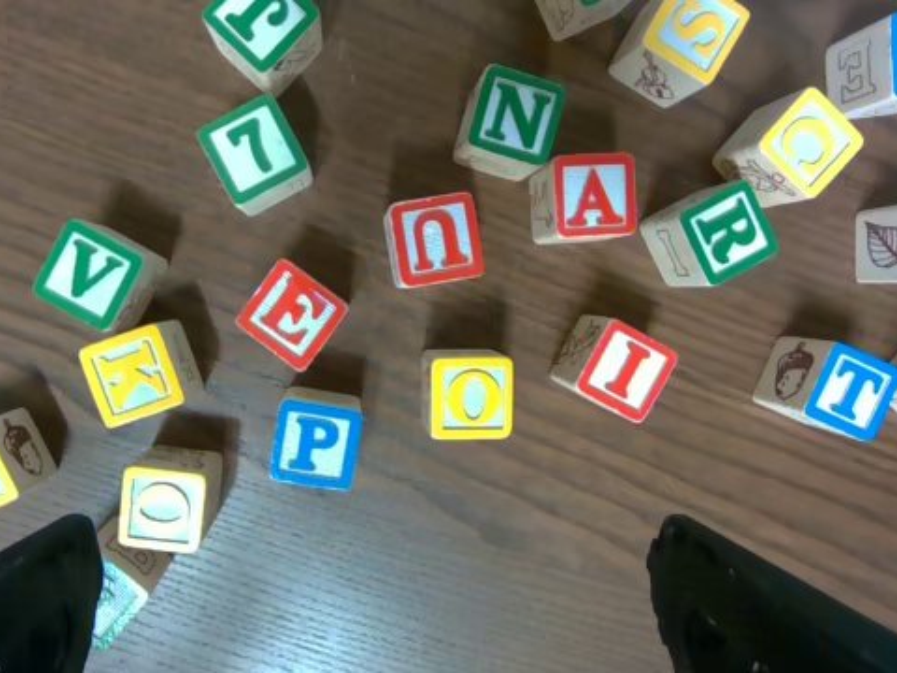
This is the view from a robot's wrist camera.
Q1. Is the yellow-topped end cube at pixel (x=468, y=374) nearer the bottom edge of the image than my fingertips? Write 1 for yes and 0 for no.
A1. 0.

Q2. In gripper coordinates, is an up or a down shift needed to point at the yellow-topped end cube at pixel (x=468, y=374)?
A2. Shift down.

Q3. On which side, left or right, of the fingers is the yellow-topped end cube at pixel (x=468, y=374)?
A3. Looks like right.

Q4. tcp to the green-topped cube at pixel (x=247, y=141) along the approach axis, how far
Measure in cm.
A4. Around 14.7 cm forward.

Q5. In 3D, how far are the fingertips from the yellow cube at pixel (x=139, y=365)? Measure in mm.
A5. Looks like 145 mm.

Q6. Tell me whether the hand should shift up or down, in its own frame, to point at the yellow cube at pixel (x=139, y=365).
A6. Go down.

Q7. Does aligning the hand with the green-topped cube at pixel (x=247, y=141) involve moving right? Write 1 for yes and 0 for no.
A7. 0

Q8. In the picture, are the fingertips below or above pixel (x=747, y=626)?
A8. In the picture, the fingertips are above pixel (x=747, y=626).

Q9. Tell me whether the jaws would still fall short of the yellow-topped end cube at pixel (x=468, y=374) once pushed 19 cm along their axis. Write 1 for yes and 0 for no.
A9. 0

